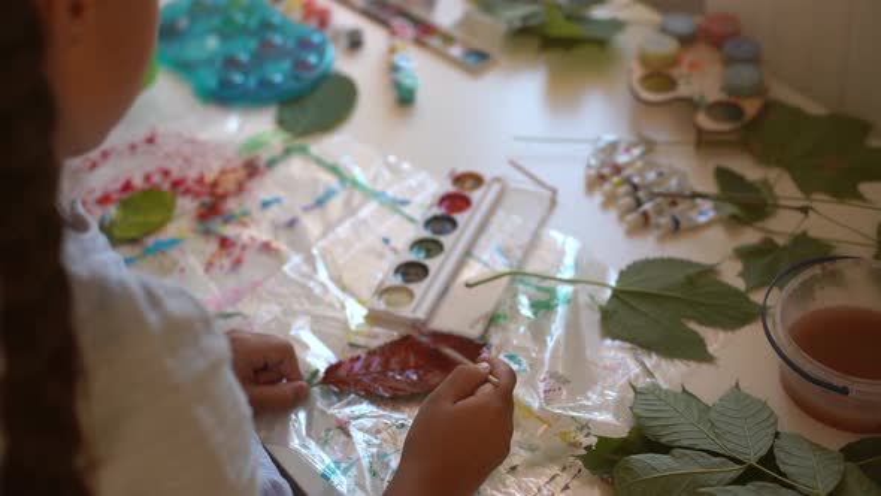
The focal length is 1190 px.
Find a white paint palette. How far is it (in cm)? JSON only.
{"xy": [454, 259], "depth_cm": 96.6}
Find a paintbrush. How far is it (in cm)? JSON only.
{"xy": [454, 356], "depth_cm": 89.3}
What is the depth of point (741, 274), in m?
0.932
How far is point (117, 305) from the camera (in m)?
0.676
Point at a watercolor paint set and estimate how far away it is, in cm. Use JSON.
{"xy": [435, 253], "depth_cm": 97.6}
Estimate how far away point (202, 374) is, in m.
0.697
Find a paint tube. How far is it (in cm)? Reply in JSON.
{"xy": [638, 181], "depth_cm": 100.8}
